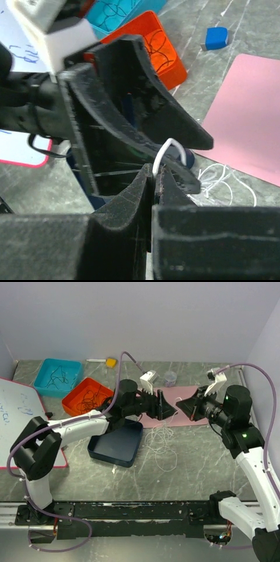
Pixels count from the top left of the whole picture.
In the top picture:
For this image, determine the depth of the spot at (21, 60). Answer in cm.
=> Somewhere near 61.4cm.
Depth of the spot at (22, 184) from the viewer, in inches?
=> 24.5in or so.
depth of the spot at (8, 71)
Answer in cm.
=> The spot at (8, 71) sits about 20.7cm away.
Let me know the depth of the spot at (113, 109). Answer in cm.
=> It's 17.2cm away.
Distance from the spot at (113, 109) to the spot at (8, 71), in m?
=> Looks like 0.097m.
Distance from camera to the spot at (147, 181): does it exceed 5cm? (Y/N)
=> Y.
